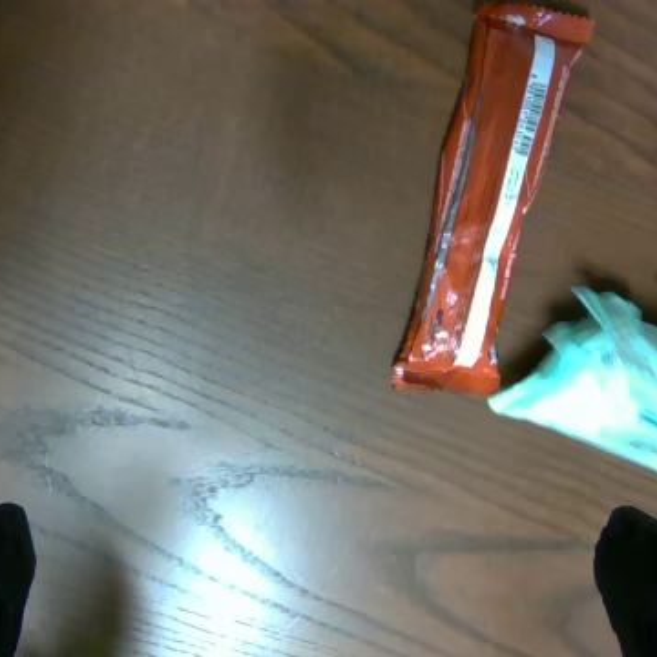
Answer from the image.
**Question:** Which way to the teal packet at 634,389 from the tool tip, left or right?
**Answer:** I'd say right.

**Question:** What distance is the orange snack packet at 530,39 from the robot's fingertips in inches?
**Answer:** The orange snack packet at 530,39 is 9.5 inches away.

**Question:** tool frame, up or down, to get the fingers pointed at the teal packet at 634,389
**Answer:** Shift down.

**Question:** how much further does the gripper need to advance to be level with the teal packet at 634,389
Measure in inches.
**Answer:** Something like 6.6 inches.

